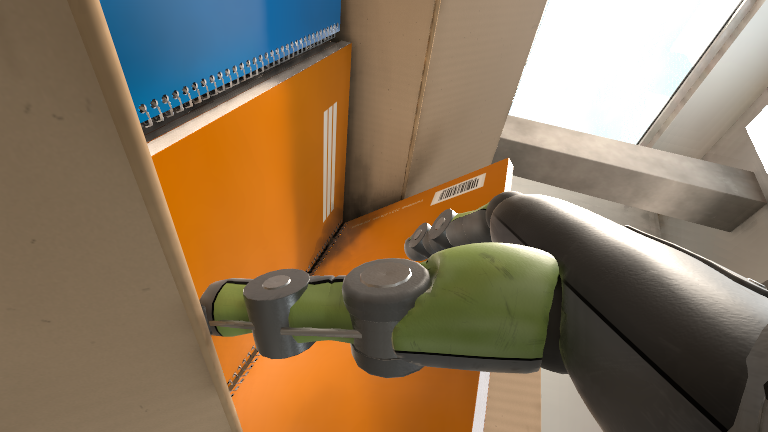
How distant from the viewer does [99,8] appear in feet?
0.170

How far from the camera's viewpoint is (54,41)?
51 millimetres

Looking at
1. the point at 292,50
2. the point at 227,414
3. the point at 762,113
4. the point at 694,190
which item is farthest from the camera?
the point at 762,113

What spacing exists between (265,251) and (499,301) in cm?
23.9

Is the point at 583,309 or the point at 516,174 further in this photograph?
the point at 516,174

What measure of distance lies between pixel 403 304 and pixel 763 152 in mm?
3146

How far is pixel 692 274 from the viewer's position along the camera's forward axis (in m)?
0.065

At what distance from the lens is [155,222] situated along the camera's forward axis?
0.074 meters

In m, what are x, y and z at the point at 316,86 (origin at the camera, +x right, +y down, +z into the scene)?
(-0.053, -0.102, 0.289)

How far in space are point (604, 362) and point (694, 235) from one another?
11.062 ft

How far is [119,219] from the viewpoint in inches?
2.78

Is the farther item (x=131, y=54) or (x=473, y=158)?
(x=473, y=158)

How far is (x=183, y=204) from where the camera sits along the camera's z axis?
0.187m

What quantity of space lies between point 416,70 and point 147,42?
224mm

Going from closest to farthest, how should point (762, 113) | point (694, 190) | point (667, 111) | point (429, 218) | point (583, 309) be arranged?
point (583, 309) → point (429, 218) → point (694, 190) → point (762, 113) → point (667, 111)

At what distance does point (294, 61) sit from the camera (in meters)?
0.281

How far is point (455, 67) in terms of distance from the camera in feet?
1.150

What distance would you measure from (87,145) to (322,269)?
0.330 m

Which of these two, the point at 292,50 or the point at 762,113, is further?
the point at 762,113

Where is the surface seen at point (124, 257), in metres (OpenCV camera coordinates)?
(-0.054, 0.009, 0.076)

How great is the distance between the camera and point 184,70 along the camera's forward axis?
17.6 cm

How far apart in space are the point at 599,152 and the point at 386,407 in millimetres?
2561

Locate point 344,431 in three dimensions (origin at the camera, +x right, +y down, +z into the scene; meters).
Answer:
(-0.021, 0.113, 0.192)
